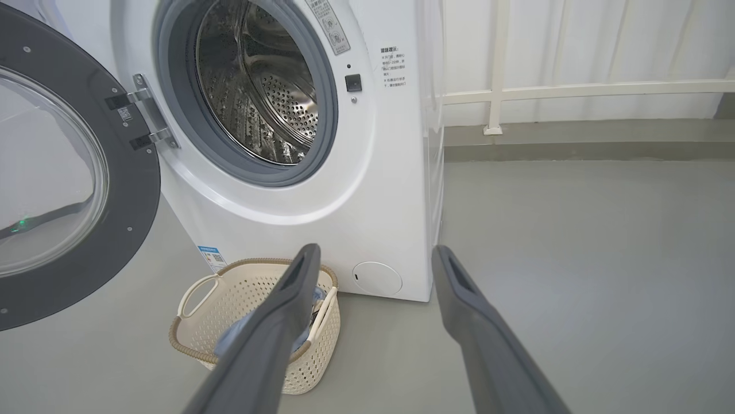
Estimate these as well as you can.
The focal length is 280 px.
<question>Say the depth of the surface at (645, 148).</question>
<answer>36 inches</answer>
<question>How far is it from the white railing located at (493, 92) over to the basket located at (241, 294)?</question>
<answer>42 inches</answer>
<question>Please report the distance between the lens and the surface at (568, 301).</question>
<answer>22 inches</answer>
